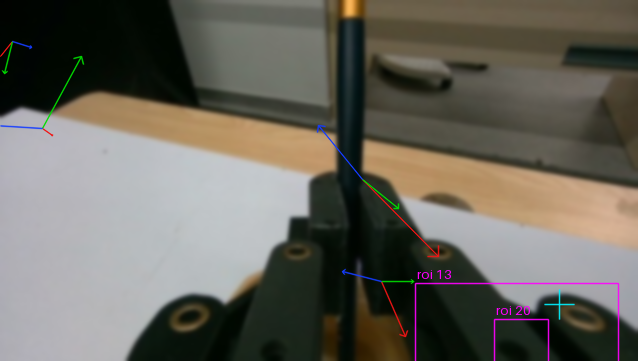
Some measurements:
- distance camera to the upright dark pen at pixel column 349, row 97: 88 mm.
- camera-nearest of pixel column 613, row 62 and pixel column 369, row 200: Pixel column 369, row 200.
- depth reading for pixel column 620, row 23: 970 mm.
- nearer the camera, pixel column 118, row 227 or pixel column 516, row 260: Pixel column 516, row 260.
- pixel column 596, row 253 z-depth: 220 mm.
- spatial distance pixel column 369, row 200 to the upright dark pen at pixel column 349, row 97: 29 mm.
